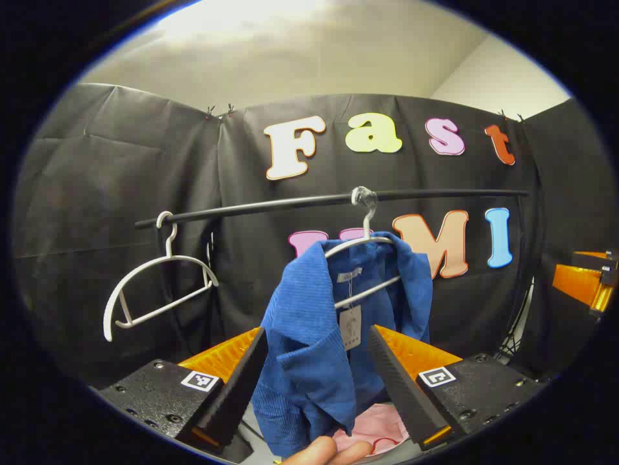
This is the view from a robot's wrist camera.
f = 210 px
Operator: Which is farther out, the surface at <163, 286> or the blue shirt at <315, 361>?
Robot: The surface at <163, 286>, I'd say.
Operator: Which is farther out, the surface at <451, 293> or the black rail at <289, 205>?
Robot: The surface at <451, 293>, I'd say.
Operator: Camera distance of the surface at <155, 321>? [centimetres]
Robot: Close to 44.9 centimetres.
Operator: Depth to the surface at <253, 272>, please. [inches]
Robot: I'd estimate 29.8 inches.
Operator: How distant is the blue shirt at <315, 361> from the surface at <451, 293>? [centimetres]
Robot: roughly 71.5 centimetres
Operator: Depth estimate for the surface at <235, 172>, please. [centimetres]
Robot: Around 79.4 centimetres.
